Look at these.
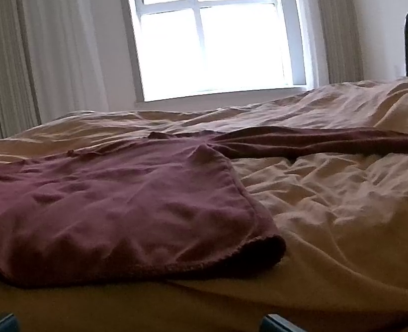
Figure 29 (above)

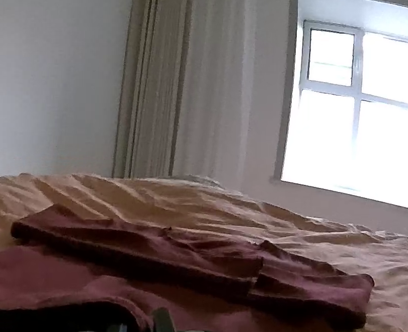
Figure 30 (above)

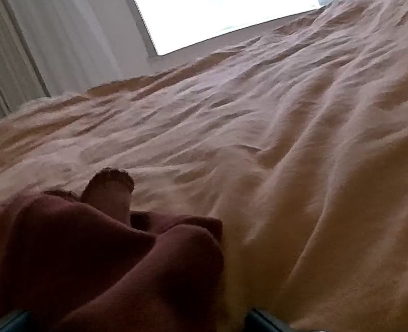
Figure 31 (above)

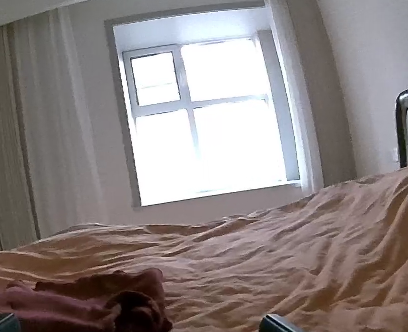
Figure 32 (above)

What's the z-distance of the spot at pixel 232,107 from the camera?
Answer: Approximately 3.77 m.
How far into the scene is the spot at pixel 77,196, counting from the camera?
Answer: Approximately 2.85 m.
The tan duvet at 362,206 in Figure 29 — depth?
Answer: Approximately 0.33 m.
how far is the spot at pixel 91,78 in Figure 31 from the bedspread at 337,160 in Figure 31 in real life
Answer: Approximately 2.65 m.
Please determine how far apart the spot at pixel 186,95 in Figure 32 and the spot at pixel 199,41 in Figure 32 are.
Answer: Approximately 0.62 m.
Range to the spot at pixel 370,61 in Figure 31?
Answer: Approximately 0.34 m.
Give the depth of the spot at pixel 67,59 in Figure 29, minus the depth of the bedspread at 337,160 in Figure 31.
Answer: 2.59 m.
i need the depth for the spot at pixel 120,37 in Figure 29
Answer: Approximately 2.87 m.
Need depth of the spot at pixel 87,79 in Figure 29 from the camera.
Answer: Approximately 2.83 m.
